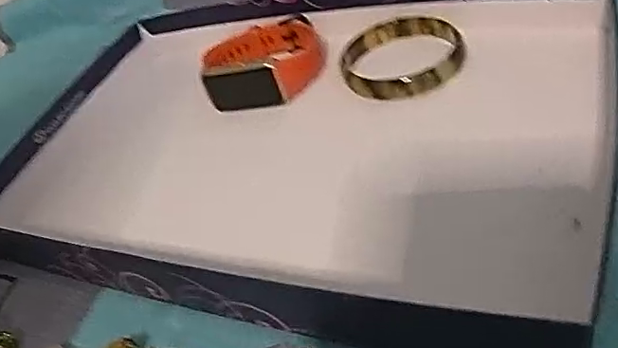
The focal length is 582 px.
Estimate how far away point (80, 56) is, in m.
0.478
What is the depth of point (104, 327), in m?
0.230
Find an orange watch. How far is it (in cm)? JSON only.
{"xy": [264, 64], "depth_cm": 27.1}
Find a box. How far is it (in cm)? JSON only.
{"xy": [299, 309], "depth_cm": 17.3}
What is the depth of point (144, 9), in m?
0.497
